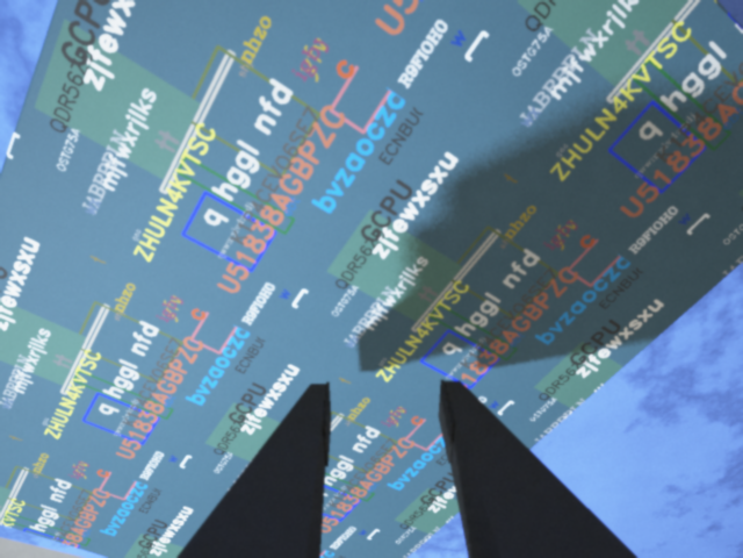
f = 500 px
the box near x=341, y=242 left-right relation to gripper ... left
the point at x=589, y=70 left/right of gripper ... right
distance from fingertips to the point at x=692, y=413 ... 145 millimetres
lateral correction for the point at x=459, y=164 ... right
